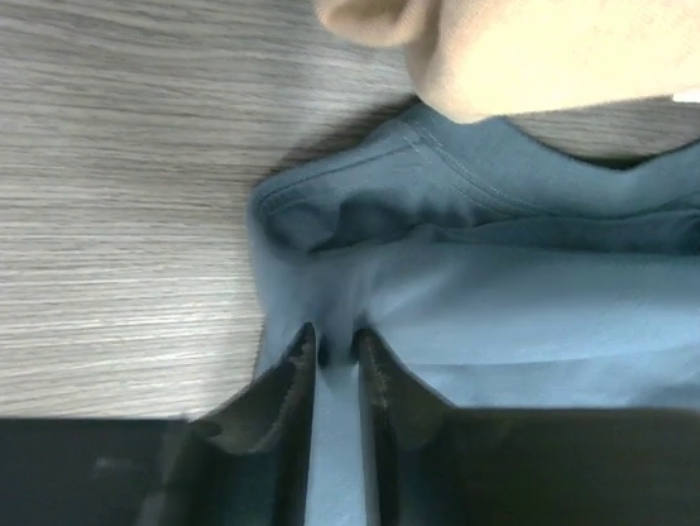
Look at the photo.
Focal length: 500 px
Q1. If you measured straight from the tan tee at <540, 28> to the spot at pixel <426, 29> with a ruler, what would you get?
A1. 21 mm

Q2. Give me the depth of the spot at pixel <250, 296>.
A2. 183 mm

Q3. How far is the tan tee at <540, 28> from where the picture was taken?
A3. 74 mm

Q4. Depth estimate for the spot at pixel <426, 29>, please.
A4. 88 mm

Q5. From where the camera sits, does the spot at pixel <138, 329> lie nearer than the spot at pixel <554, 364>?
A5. yep

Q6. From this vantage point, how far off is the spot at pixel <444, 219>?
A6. 182 mm

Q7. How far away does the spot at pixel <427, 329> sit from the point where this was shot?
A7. 167 mm

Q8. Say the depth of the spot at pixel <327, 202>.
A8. 166 mm

